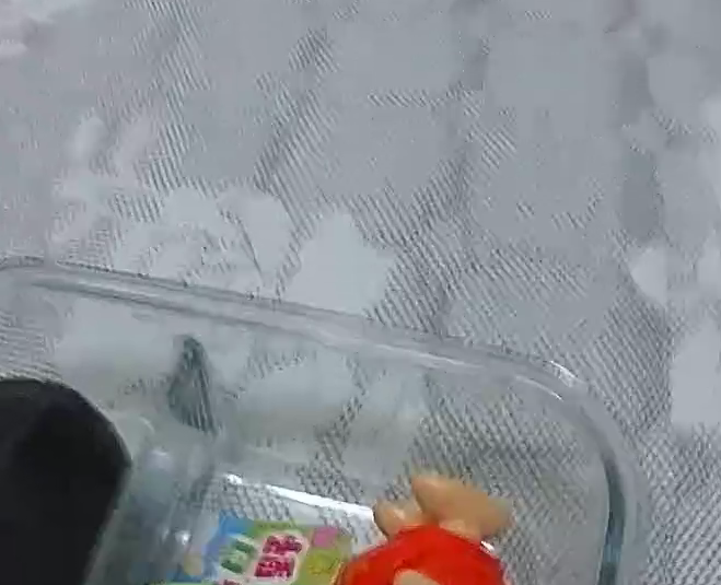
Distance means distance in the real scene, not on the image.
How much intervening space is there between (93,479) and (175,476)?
5.8 cm

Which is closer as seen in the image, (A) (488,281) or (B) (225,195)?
(A) (488,281)

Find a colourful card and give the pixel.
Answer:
[269, 559]

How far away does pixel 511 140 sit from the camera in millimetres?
308

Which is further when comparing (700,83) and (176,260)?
(700,83)

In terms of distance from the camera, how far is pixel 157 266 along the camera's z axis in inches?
10.73

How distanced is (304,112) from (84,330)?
0.408 feet

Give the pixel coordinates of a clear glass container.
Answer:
[301,316]

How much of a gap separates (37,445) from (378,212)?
0.15 metres

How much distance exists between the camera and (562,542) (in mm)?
208

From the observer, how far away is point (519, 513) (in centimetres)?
21.4

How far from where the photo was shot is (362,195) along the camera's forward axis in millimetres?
291

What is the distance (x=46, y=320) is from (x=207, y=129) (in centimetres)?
10.2

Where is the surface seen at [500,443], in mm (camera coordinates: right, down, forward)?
(40, 43, 228)

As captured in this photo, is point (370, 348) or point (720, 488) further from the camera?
point (370, 348)

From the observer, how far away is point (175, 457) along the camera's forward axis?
0.23 m

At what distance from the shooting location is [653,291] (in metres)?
0.26

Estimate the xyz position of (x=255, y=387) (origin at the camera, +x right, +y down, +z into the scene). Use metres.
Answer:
(-0.031, 0.028, 0.242)

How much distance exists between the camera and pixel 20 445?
6.42 inches
